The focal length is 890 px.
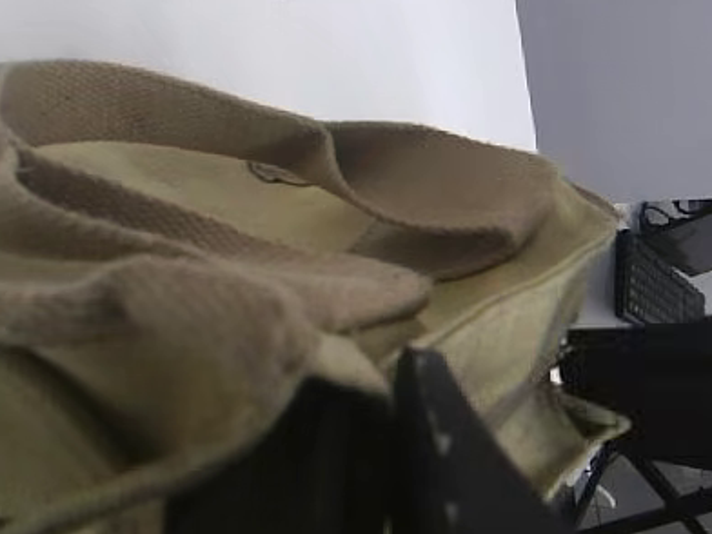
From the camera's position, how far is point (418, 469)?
9.1 cm

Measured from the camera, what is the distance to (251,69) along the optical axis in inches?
17.00

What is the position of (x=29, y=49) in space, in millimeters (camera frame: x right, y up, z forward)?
(-120, 80, 325)

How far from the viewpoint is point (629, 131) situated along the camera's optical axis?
116.9 cm

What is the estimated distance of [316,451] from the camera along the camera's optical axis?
92 millimetres

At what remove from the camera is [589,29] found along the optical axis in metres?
1.086

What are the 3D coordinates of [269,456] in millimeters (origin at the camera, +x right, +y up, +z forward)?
(-9, -19, 91)

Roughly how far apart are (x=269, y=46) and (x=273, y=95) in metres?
0.025

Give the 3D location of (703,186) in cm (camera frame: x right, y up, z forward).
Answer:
(46.5, 10.9, 119.7)

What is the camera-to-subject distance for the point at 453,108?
0.622m

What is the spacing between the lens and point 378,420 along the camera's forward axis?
0.335ft

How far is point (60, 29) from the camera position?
336 mm

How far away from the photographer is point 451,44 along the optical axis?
0.622m

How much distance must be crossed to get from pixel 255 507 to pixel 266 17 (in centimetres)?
39.2
